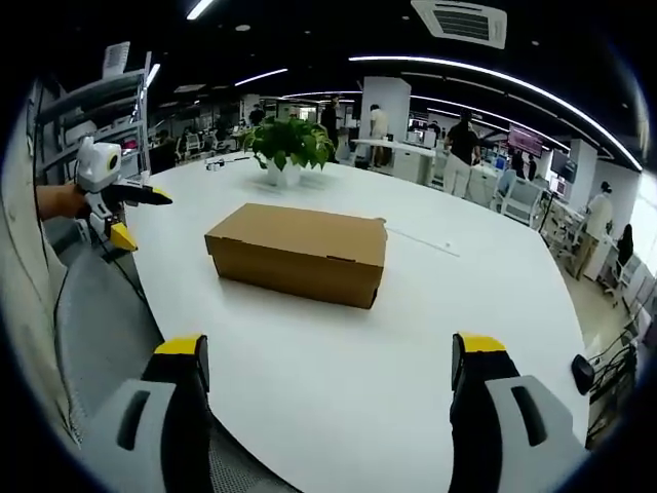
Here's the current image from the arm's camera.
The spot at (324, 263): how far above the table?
83 mm
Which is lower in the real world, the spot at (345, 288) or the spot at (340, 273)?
the spot at (345, 288)
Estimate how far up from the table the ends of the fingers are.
156 mm
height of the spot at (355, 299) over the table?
20 mm
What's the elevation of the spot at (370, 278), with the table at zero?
69 mm
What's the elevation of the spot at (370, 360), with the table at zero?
0 mm
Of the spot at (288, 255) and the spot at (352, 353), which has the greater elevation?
the spot at (288, 255)
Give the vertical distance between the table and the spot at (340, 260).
92 mm
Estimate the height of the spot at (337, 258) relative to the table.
93 mm
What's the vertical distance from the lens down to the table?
270 mm
